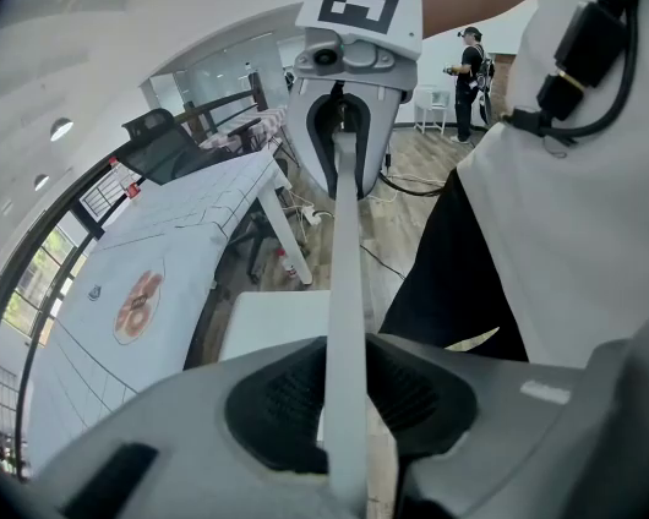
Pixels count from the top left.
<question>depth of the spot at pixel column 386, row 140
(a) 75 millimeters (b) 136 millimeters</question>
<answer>b</answer>
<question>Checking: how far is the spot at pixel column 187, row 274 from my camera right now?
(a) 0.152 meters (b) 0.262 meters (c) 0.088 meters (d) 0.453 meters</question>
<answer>b</answer>
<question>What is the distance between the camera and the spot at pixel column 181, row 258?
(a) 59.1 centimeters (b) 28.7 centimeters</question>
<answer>b</answer>
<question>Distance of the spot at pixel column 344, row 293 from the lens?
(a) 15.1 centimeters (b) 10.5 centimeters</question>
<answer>b</answer>
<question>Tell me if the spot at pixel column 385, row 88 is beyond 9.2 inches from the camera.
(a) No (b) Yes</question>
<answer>a</answer>
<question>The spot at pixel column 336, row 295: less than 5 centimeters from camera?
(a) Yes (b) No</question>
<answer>b</answer>
